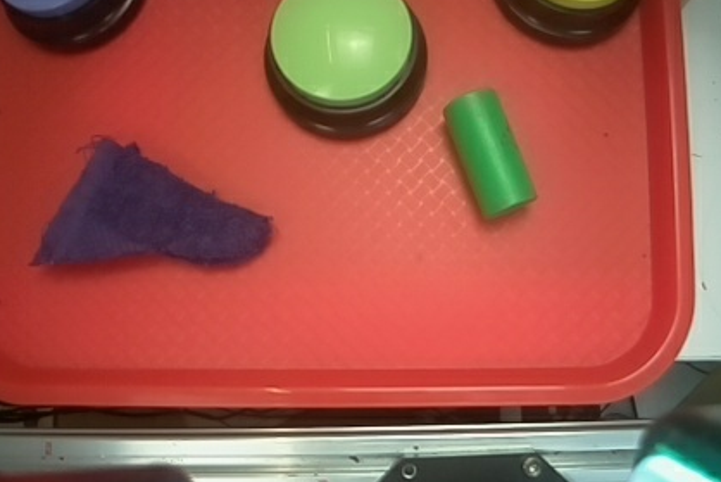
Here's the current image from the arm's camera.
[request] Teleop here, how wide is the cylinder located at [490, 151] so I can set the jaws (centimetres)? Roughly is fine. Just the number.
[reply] 3
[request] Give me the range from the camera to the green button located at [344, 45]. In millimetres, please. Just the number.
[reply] 275
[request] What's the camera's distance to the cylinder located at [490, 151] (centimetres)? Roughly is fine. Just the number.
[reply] 28
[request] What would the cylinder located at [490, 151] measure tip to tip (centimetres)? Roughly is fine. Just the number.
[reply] 6
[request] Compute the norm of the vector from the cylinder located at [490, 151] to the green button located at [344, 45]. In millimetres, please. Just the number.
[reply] 88
